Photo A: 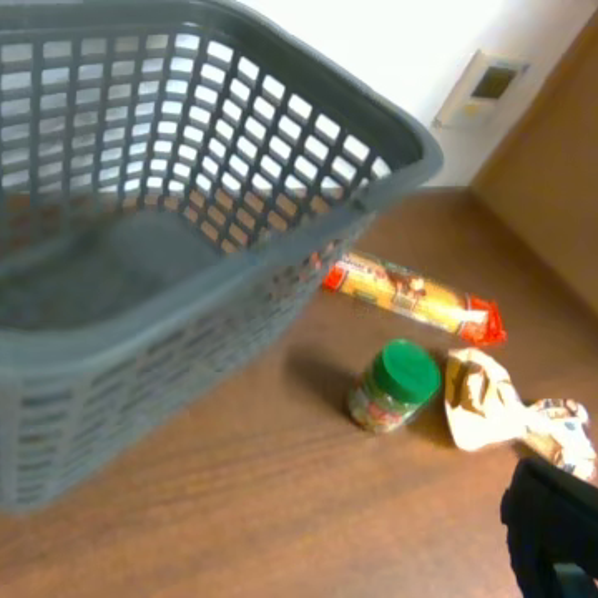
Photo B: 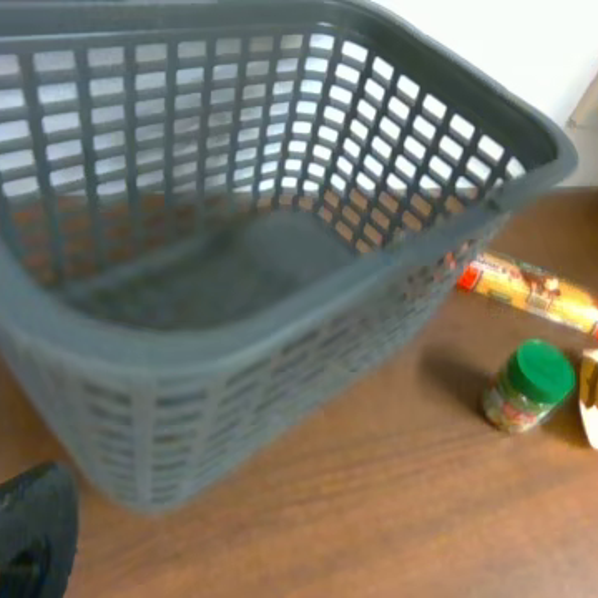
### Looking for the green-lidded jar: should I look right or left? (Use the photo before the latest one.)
Right

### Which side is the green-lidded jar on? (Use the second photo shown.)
Right

